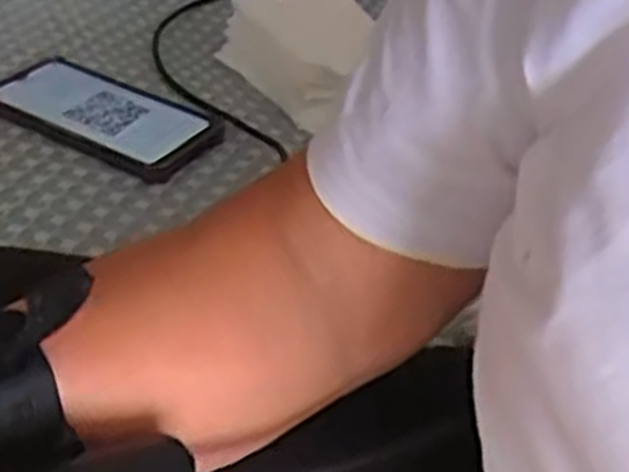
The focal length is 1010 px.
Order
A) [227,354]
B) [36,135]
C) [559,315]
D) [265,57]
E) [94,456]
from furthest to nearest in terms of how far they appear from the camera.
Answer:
[265,57] → [36,135] → [227,354] → [94,456] → [559,315]

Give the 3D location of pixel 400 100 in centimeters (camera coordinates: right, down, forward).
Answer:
(2.5, -4.0, 30.0)

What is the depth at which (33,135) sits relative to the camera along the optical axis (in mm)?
657

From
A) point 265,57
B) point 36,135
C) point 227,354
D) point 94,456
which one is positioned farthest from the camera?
point 265,57

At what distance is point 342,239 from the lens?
0.335m

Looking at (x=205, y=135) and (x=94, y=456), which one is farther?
(x=205, y=135)

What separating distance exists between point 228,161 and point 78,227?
0.116 metres

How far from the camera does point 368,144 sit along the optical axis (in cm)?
31.2

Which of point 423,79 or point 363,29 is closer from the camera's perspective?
point 423,79

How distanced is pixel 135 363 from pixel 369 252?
8.6 cm

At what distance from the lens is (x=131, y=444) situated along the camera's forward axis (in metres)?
0.287

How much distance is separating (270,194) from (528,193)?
0.119 meters

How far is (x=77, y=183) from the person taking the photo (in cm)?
62.0

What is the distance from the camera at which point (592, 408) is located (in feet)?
0.722

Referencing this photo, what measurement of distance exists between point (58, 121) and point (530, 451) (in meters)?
0.500

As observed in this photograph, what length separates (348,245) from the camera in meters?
0.336

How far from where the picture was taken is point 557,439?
0.747 ft

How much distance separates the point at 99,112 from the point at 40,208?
0.105 m

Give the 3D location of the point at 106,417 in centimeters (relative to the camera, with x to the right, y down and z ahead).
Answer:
(-6.1, 5.3, 29.6)

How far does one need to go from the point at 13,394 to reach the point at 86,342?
2.6cm

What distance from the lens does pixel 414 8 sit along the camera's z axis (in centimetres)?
29.7

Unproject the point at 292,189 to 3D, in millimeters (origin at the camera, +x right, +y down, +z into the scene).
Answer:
(-8, -16, 352)

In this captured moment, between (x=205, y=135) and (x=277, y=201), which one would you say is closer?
(x=277, y=201)
